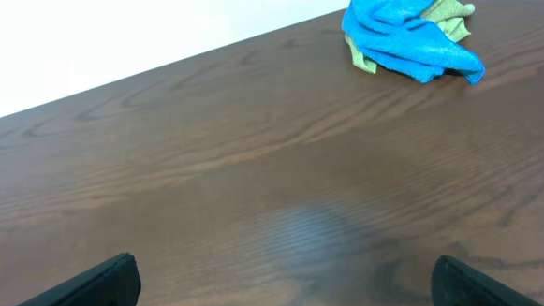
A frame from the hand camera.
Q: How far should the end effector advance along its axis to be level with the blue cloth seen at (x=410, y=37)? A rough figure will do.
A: 39 cm from the fingertips.
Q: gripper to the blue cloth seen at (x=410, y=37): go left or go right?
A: Right, that's it.
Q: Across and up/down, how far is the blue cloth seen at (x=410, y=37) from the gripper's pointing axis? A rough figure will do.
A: Shift 18 cm to the right and 6 cm up.
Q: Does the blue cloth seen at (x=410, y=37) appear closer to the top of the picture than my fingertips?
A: Yes.
